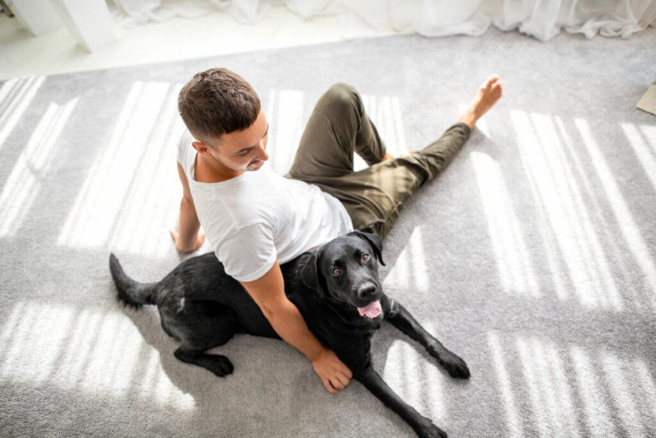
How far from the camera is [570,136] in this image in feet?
7.33

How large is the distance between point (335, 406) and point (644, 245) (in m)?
1.50

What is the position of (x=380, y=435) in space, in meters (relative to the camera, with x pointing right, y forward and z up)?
(0.19, 1.51, -0.78)

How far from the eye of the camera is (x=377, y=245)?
4.78 feet

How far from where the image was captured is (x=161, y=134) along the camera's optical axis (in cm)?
254

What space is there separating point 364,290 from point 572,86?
2.01m

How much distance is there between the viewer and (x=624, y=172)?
2062 millimetres

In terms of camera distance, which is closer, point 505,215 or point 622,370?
point 622,370

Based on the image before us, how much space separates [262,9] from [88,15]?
1.23m

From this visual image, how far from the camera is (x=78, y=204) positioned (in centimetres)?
224

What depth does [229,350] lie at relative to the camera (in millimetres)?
1762

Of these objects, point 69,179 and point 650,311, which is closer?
point 650,311

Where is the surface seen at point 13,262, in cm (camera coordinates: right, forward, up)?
(-153, 204, -21)

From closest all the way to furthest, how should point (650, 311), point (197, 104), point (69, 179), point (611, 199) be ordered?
point (197, 104) < point (650, 311) < point (611, 199) < point (69, 179)

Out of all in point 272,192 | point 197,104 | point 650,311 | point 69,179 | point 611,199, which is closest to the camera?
point 197,104

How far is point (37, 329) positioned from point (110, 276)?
1.17ft

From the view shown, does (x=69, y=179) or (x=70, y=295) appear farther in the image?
(x=69, y=179)

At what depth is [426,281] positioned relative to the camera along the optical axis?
1.84 meters

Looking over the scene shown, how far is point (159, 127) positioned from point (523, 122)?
83.9 inches

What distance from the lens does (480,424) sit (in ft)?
4.91

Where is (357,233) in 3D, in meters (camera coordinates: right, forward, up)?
(0.10, 1.46, -0.05)

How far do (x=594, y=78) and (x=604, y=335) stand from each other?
160 centimetres

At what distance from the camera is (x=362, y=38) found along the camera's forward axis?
9.60 feet
